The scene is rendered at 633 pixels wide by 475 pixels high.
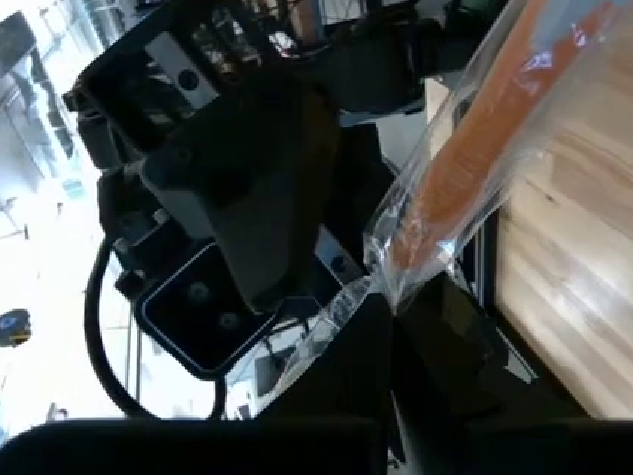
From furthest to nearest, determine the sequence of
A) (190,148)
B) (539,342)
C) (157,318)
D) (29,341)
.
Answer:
1. (29,341)
2. (539,342)
3. (157,318)
4. (190,148)

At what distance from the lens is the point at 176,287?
0.198 metres

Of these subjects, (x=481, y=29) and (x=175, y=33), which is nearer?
(x=175, y=33)

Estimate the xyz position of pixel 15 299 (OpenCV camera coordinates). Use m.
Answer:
(-1.976, 0.408, 3.336)

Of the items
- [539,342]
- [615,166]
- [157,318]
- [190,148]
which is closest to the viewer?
[190,148]

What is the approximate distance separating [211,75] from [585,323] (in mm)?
464

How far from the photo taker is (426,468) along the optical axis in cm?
7.6

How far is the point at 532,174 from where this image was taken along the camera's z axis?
0.482 metres

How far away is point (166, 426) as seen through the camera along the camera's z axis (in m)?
0.035

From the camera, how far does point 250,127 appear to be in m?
0.149

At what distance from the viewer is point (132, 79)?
159 millimetres

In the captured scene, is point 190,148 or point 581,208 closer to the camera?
point 190,148

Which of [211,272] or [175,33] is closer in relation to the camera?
[175,33]

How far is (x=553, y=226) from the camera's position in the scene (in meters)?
0.476

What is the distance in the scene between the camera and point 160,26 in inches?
5.85

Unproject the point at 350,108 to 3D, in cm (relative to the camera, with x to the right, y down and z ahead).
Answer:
(3.2, -12.2, 45.3)

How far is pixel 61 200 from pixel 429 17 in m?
4.394

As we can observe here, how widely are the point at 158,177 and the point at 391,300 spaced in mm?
89

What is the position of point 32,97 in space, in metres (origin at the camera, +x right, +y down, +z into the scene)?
(-2.381, -1.175, 4.223)

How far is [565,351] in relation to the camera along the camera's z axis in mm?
529

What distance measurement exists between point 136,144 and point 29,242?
13.361 ft

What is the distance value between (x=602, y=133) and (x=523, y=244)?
0.199 metres

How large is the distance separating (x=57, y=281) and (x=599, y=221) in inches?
158.45
